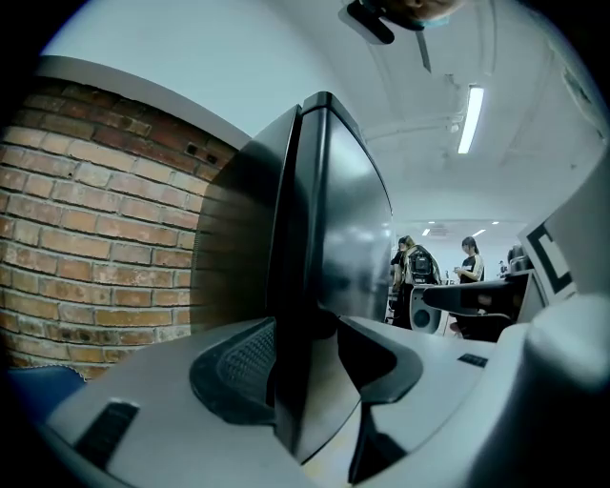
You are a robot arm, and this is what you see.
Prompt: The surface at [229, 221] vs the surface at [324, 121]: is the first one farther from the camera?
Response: Yes

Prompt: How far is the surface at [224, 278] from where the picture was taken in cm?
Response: 13.6cm

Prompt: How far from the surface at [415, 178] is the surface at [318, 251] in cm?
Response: 373.9cm

